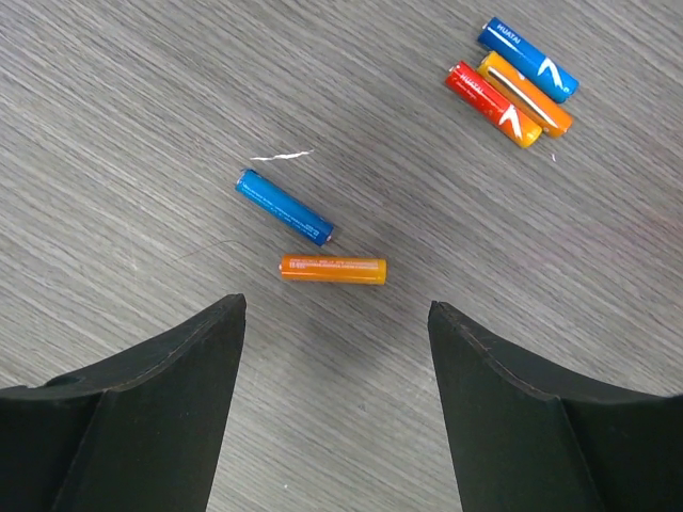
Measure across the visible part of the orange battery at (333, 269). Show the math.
True span ≈ 4.3 cm
Edge pixels: (280, 266), (385, 272)
Span in pixels = √((385 - 280)² + (272 - 266)²) = 105 px
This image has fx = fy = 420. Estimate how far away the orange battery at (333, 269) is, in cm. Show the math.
Depth = focal length · true span / span in pixels = 420 · 4.3 / 105 = 17.2 cm
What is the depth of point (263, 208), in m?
0.168
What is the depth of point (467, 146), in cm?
17.2
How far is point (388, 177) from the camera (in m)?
0.173
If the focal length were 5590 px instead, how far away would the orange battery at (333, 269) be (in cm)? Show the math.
Depth = focal length · true span / span in pixels = 5590 · 4.3 / 105 = 228.9 cm
